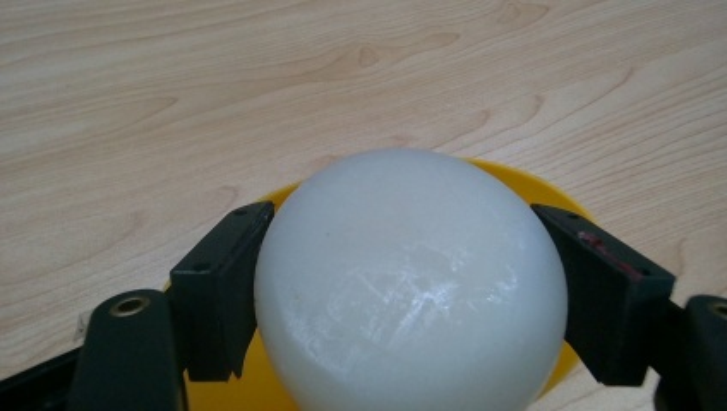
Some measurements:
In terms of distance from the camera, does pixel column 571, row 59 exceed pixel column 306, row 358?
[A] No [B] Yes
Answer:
B
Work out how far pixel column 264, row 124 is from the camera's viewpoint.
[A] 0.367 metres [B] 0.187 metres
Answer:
B
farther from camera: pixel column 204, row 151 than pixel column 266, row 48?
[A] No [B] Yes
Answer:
A
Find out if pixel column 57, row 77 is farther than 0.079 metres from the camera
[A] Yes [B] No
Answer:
A
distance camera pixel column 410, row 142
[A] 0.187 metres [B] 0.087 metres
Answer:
A
